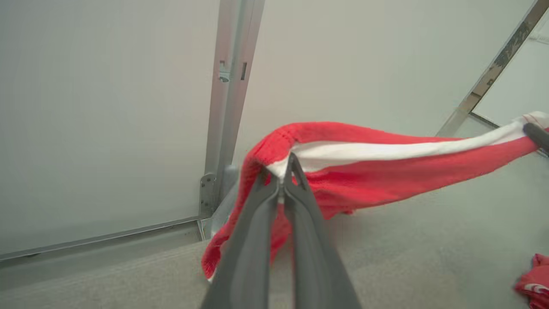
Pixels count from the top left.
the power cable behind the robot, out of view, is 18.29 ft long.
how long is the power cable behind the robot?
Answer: 18.29 ft
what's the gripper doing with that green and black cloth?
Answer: the cloth is actually red and white
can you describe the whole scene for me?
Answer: a dark gripper is pinching a red and white cloth, which is stretched out toward the right edge of the view. behind it are pale panels with metal framing, above a light-coloured surface. another bit of red fabric sits near the lower right corner.
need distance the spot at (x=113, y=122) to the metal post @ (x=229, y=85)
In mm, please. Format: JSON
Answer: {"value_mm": 198}
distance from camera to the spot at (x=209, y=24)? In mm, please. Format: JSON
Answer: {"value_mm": 307}
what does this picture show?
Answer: a gripper holding a red and white piece of fabric stretched out to the right, in front of pale panels with metal framing.
